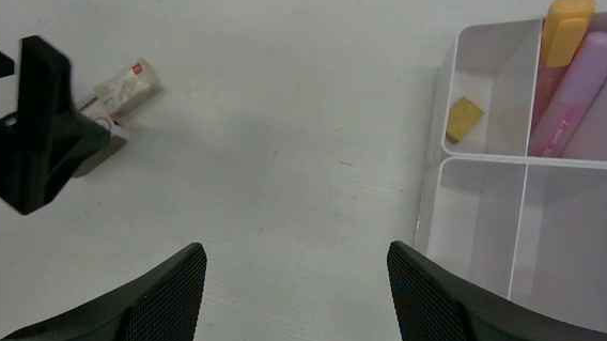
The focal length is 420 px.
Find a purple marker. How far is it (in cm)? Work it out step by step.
Location: (602, 48)
Endpoints: (559, 86), (590, 104)
Size in the image = √((590 - 559)² + (104 - 86)²) = 36 px
Actual size ≈ 2.4 cm
Distance from the camera = focal length · actual size / size in the image = 420 · 2.4 / 36 = 28.0 cm
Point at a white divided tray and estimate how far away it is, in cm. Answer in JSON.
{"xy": [538, 230], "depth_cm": 33.4}
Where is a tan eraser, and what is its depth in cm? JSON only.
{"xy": [466, 114], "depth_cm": 33.9}
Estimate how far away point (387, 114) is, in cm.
36.4
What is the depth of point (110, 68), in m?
0.40
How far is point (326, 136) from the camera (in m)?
0.37
